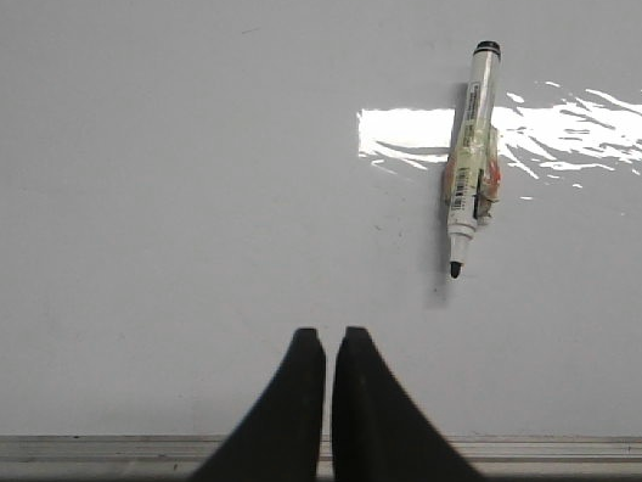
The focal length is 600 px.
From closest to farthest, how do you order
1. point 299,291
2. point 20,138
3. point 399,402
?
point 399,402
point 299,291
point 20,138

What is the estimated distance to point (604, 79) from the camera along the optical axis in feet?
1.154

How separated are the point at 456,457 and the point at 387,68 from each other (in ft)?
1.016

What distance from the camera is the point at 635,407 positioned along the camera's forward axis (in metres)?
0.297

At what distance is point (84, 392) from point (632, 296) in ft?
0.916

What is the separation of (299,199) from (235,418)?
0.383 ft

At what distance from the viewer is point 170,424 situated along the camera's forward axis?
0.296 meters

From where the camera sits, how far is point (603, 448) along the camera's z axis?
291 mm

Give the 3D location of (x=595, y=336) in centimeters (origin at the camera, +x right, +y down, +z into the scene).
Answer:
(13.8, 4.8, 30.6)

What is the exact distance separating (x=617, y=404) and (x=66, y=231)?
0.961 ft

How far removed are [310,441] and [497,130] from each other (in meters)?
0.298

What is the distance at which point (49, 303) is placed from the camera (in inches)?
12.31

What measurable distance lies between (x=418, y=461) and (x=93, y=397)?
261 mm

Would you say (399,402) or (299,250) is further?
(299,250)

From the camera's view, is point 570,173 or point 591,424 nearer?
point 591,424

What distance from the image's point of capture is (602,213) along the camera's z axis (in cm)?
32.6

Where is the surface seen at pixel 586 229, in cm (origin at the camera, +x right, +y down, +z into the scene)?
(14.3, -0.6, 32.4)

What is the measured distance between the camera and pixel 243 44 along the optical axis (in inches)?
14.25

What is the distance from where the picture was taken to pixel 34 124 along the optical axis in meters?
0.345

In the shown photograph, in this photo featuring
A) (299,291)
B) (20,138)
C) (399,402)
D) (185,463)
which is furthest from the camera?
(20,138)

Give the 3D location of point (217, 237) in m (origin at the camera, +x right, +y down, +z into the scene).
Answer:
(-0.056, -0.002, 0.323)

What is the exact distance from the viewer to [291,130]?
343mm

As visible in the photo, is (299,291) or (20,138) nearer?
(299,291)
